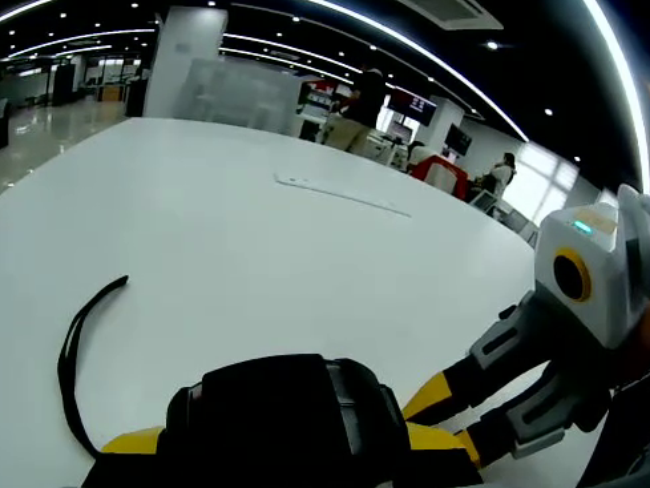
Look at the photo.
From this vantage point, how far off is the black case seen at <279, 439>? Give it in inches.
2.2 in or so.
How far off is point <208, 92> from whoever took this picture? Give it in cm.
Roughly 94.0 cm.
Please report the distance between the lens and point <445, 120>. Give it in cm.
595.0 cm from the camera.
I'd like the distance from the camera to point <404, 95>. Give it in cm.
The depth is 407.0 cm.
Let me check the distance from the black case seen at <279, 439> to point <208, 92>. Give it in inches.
I'd say 46.8 in.
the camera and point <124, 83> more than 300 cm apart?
Yes
